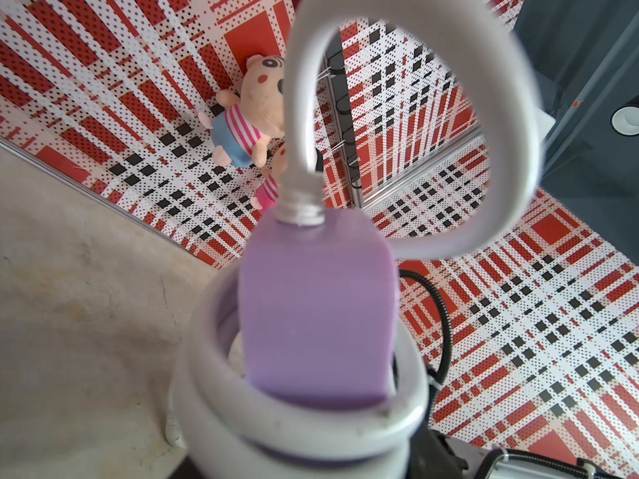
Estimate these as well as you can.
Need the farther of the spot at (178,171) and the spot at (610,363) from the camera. spot at (610,363)
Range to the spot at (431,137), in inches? 33
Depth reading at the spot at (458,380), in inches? 27
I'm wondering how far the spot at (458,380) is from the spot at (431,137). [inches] 26
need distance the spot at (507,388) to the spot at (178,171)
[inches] 35
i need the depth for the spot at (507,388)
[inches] 26
